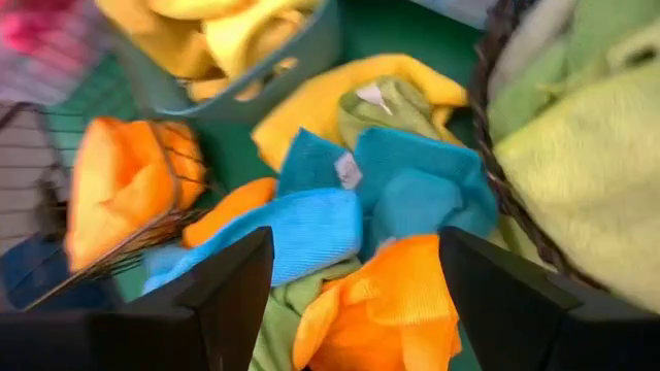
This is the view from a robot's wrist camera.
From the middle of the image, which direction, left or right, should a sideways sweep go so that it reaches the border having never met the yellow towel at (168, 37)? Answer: Right.
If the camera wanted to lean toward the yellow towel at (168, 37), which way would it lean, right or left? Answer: Left.
